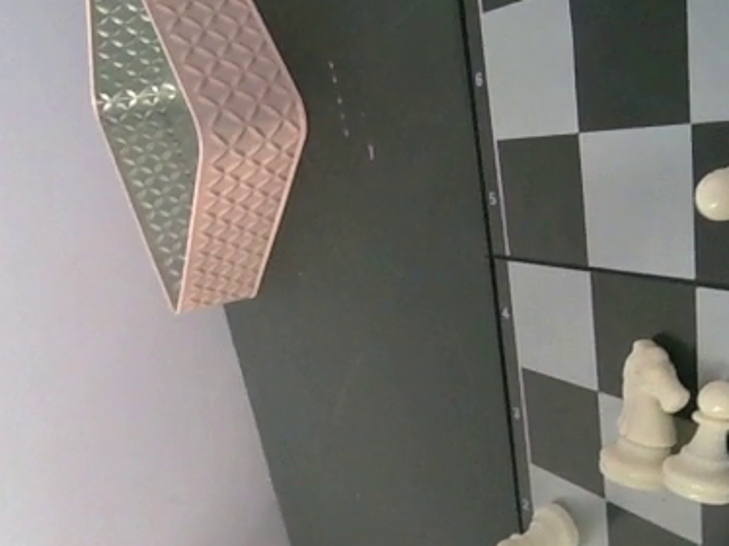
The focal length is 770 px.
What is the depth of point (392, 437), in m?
0.358
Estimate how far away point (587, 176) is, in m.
0.178
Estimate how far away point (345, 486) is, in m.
0.435
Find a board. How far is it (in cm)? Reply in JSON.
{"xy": [648, 39], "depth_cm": 15.2}
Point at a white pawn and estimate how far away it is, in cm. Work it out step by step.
Pixel: (700, 474)
Endpoints: (702, 389), (702, 502)
Size in pixels = 502 - 389 = 113 px
Physical size: about 2.3 cm
Distance from the camera = focal length * physical size / size in pixels = 770 * 2.3 / 113 = 15.7 cm
